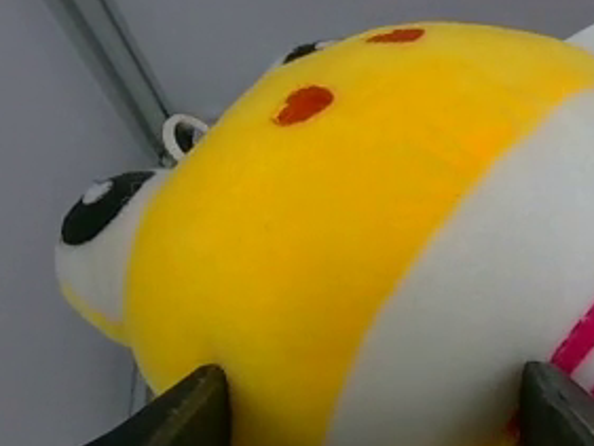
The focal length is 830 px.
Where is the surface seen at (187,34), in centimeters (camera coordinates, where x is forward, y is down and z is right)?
(60.7, -13.3, -7.7)

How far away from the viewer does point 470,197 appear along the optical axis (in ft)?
0.444

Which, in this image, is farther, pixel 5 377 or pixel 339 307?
pixel 5 377

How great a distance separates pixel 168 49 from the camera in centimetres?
62.1

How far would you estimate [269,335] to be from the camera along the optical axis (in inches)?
5.43

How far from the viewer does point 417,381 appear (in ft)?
0.433

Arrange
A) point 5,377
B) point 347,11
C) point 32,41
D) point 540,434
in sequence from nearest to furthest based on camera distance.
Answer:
point 540,434 < point 5,377 < point 32,41 < point 347,11

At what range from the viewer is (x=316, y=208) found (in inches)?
5.58

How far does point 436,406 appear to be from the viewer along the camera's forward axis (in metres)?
0.133

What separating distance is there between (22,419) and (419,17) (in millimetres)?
368

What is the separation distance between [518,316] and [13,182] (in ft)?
1.349

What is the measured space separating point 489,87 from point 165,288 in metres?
0.070

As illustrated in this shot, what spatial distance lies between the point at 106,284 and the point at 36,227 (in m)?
0.358

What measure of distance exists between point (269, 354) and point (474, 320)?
3.4 cm

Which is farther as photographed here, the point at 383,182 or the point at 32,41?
the point at 32,41

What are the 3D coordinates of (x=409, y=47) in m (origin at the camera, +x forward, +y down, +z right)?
(0.163, -0.034, 0.022)

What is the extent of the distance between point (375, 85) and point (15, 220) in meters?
0.381

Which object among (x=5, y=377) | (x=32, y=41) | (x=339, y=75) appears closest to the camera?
(x=339, y=75)

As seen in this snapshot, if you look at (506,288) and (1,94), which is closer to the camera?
(506,288)

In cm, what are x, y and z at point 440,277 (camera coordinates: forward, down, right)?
(13.3, 0.9, 2.3)

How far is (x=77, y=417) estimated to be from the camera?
0.540 meters

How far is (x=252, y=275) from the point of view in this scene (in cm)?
14.2

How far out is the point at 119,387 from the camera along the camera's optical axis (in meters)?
0.604
